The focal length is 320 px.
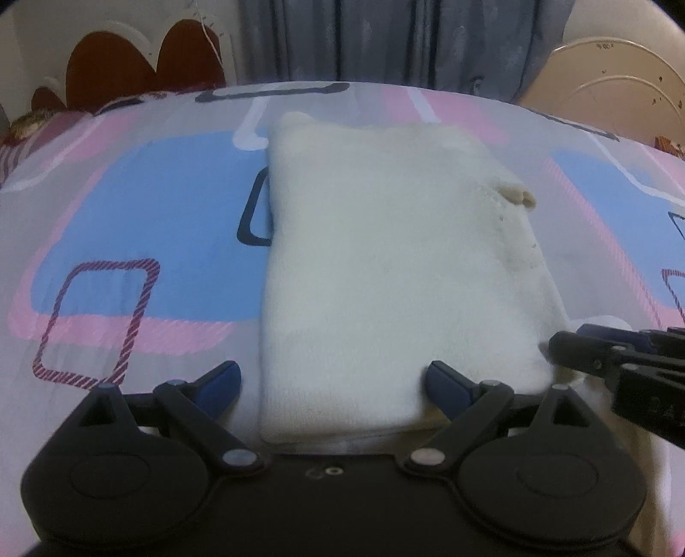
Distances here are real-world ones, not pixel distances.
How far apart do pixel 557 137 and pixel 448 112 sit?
6.86 inches

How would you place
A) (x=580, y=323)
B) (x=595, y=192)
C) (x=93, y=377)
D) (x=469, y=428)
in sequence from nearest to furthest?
(x=469, y=428) → (x=93, y=377) → (x=580, y=323) → (x=595, y=192)

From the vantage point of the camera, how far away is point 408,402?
0.484ft

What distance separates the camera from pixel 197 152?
0.30 m

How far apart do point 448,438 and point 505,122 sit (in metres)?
0.44

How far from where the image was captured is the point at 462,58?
920 mm

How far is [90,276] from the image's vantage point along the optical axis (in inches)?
8.57

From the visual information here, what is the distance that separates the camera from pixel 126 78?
99.6 cm

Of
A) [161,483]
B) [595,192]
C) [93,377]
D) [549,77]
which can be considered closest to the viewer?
[161,483]

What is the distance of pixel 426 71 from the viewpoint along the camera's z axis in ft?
3.29

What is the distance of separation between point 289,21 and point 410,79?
0.53 meters

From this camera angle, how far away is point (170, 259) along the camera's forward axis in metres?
0.23

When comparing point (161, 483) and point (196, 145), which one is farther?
point (196, 145)

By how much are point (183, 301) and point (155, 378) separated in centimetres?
6.0

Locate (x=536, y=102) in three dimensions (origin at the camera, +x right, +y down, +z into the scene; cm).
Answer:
(89.4, -83.1, 100.8)

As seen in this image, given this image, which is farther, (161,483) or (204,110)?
(204,110)

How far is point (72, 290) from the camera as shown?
209 millimetres

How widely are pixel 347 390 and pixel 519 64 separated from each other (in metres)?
1.42

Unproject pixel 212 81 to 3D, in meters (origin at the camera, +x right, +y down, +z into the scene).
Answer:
(-0.516, -0.891, 1.070)

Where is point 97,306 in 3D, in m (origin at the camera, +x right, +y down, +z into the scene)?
(-0.186, 0.012, 0.200)

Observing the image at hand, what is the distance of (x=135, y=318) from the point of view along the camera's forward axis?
19.5cm

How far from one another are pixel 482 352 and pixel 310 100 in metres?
0.37

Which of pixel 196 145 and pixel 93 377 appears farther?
pixel 196 145
